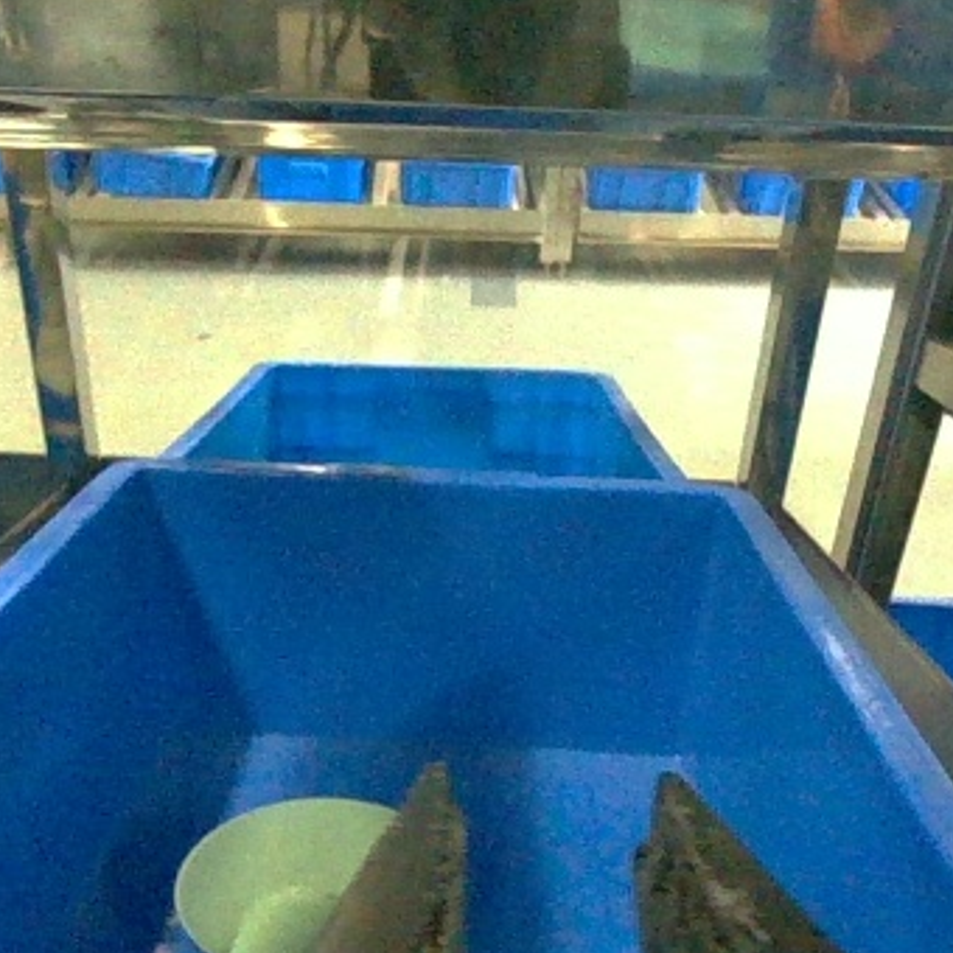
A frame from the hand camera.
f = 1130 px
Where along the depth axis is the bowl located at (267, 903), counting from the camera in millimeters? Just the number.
518

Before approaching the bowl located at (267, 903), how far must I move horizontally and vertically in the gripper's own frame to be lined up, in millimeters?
98 left, 332 down

